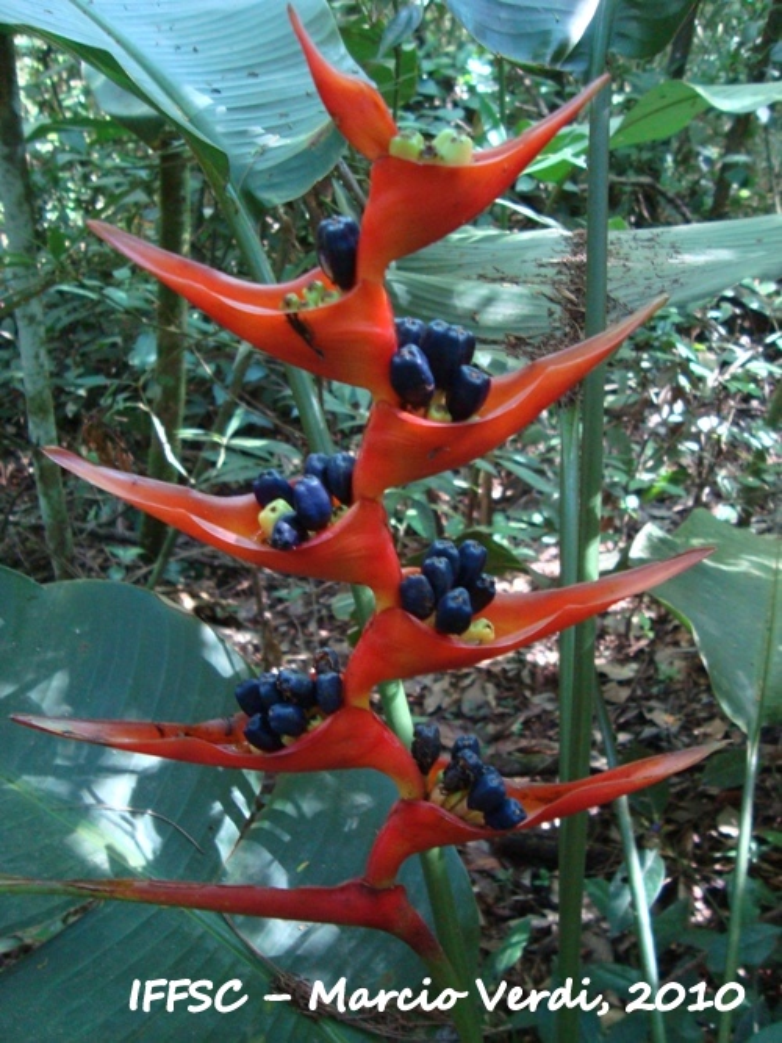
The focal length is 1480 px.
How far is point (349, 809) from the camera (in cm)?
44.8
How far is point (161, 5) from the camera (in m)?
0.480
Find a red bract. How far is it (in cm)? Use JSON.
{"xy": [276, 906], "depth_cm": 33.0}
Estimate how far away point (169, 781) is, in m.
0.449
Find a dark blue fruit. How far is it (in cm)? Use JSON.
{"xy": [338, 249], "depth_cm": 28.5}
